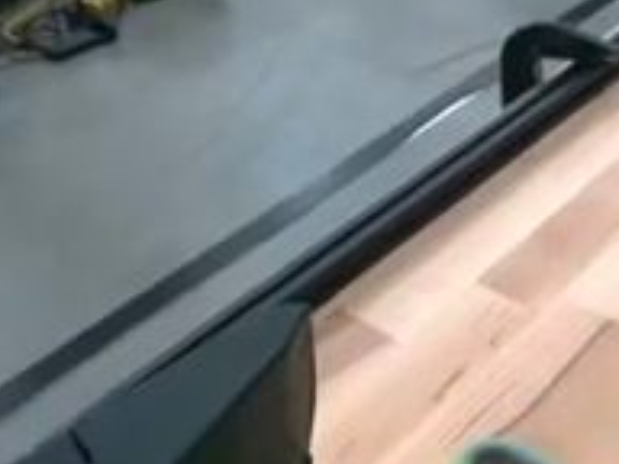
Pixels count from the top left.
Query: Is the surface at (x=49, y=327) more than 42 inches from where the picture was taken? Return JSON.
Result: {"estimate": true}
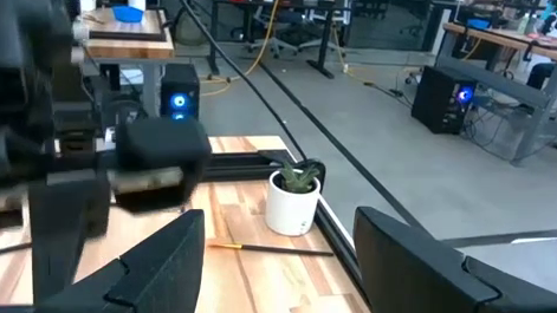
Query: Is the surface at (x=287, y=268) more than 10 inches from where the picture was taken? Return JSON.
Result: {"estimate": true}
